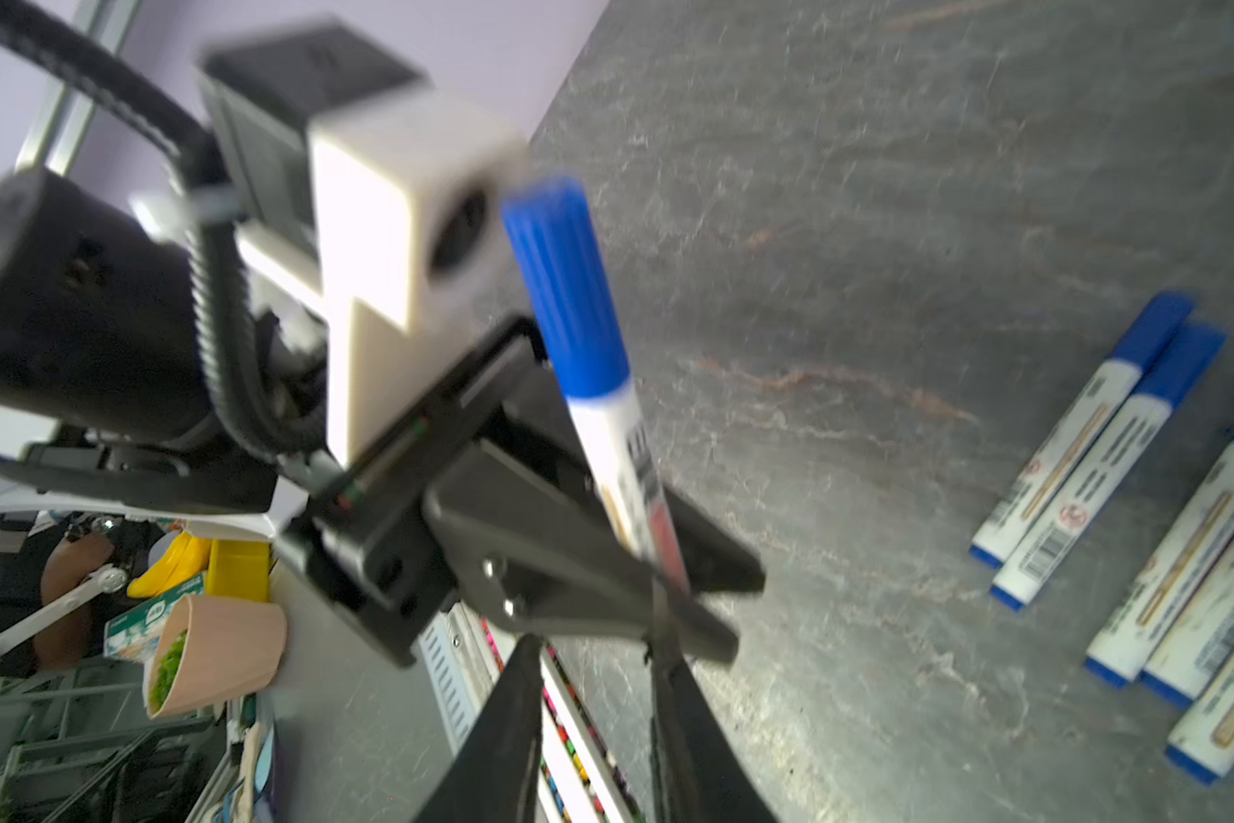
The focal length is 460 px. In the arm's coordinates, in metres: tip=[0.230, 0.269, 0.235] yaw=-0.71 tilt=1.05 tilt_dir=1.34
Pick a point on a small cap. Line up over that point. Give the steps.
Small cap: pixel (1095, 666)
Where the gripper would land: (843, 626)
Gap right in the picture ~ 0.094 m
Gap up in the picture ~ -0.014 m
Picture right, in the arm's axes = (cos(yaw), sin(yaw)) = (cos(-0.71), sin(-0.71)) = (0.758, -0.652)
Picture up, in the arm's axes = (-sin(yaw), cos(yaw)) = (0.652, 0.758)
Move = gap right * picture right + gap up * picture up = 0.094 * (0.758, -0.652) + (-0.014) * (0.652, 0.758) = (0.062, -0.072) m
Target = tip + move = (0.230, 0.269) + (0.062, -0.072) = (0.292, 0.197) m
Length of the move = sqrt(0.062**2 + (-0.072)**2) = 0.095 m
Lined up before moving (within 0.02 m)? 0.095 >= 0.02, so no
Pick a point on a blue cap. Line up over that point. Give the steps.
Blue cap: pixel (547, 215)
Where the gripper would land: (843, 626)
Gap right in the picture ~ 0.029 m (as if seen from straight overhead; perspective puts the point's pixel left of the landing spot)
Gap up in the picture ~ 0.058 m
Picture right, in the arm's axes = (cos(yaw), sin(yaw)) = (cos(-0.71), sin(-0.71)) = (0.758, -0.652)
Picture up, in the arm's axes = (-sin(yaw), cos(yaw)) = (0.652, 0.758)
Move = gap right * picture right + gap up * picture up = 0.029 * (0.758, -0.652) + 0.058 * (0.652, 0.758) = (0.060, 0.025) m
Target = tip + move = (0.230, 0.269) + (0.060, 0.025) = (0.290, 0.294) m
Length of the move = sqrt(0.060**2 + 0.025**2) = 0.065 m
Lined up before moving (within 0.02 m)? 0.065 >= 0.02, so no
